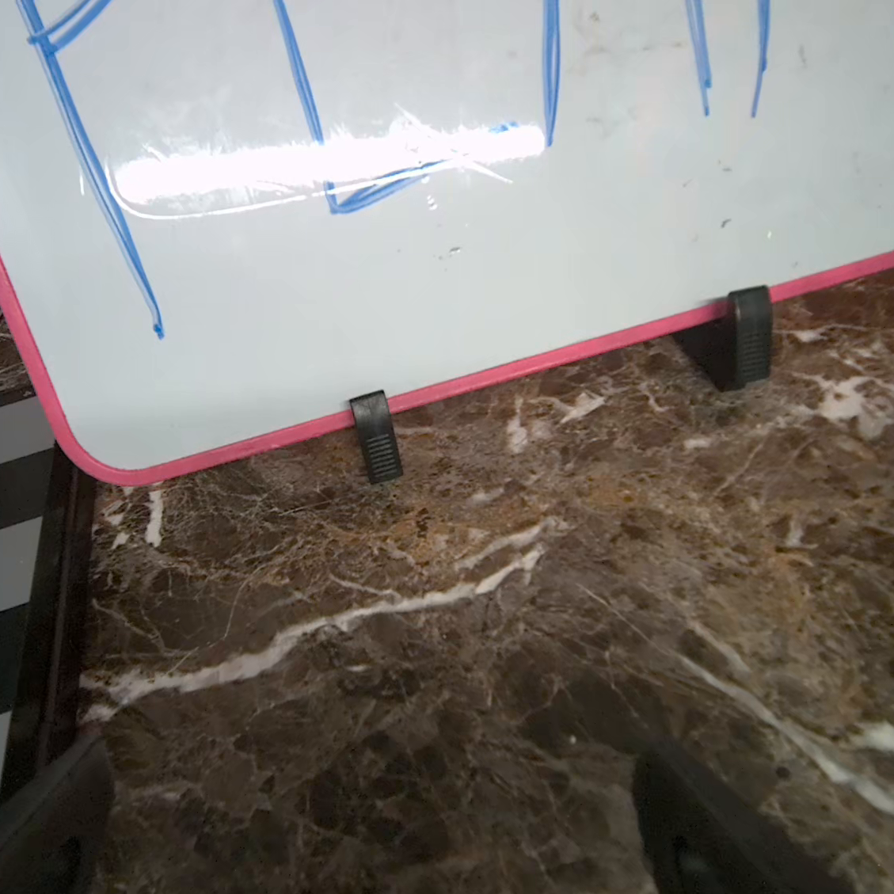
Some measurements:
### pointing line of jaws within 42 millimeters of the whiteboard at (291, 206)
nope

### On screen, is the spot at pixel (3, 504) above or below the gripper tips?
above

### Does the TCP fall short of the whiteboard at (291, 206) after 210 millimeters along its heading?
nope

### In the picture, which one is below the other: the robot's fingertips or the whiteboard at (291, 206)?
the robot's fingertips

